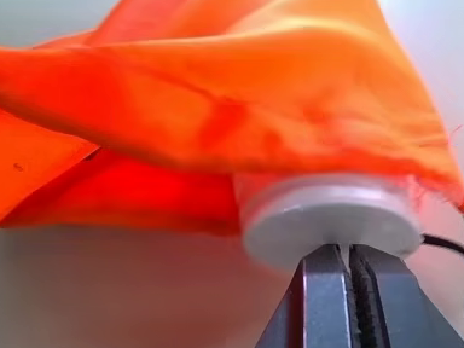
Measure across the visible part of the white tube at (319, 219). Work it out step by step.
Physical size ≈ 3.4 cm
Edge pixels: (242, 227), (415, 211)
Size in the image = sqrt((415 - 242)^2 + (227 - 211)^2) = 174 px
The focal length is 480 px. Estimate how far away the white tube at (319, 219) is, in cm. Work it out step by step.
Depth = focal length * physical size / size in the image = 480 * 3.4 / 174 = 9.4 cm
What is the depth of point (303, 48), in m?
0.102
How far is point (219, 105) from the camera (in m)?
0.096
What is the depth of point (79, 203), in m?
0.125
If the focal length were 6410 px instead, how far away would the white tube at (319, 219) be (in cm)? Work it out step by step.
Depth = focal length * physical size / size in the image = 6410 * 3.4 / 174 = 125.3 cm
